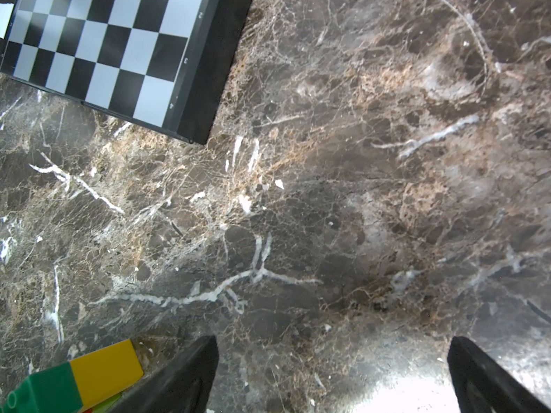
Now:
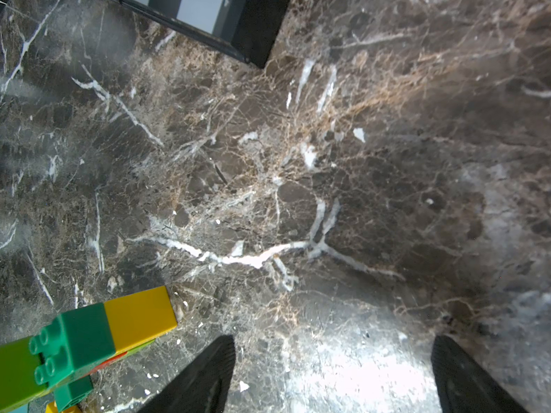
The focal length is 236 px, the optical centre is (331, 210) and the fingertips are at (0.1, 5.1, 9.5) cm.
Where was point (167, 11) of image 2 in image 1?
[124, 112]
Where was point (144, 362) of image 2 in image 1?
out of view
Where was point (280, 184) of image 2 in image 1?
[226, 229]
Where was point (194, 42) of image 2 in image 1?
[147, 129]
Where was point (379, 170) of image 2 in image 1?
[295, 207]
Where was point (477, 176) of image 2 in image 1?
[356, 201]
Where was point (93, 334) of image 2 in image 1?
[61, 392]
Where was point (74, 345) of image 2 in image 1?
[43, 407]
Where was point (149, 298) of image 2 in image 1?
[114, 352]
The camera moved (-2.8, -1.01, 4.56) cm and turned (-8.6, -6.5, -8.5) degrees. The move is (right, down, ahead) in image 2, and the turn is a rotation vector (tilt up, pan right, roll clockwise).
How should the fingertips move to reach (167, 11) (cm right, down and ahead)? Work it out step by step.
Match in image 1: (124, 112)
Lens distortion: small, but non-square pixels can throw off triangulation
Estimated depth ≈ 14.1 cm
Right of the camera ≈ -9.8 cm
Down from the camera ≈ -11.1 cm
Offset = (right, down, depth) - fingertips = (-9.8, -11.1, 14.1) - (0.1, 5.1, 9.5) = (-9.9, -16.2, 4.6) cm
Between the fingers? no
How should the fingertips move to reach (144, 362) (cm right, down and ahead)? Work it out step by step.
Match in image 1: out of view, so can't triangulate
Estimated depth ≈ 19.7 cm
Right of the camera ≈ -15.7 cm
Down from the camera ≈ 11.9 cm
Offset = (right, down, depth) - fingertips = (-15.7, 11.9, 19.7) - (0.1, 5.1, 9.5) = (-15.8, 6.8, 10.2) cm
Between the fingers? no
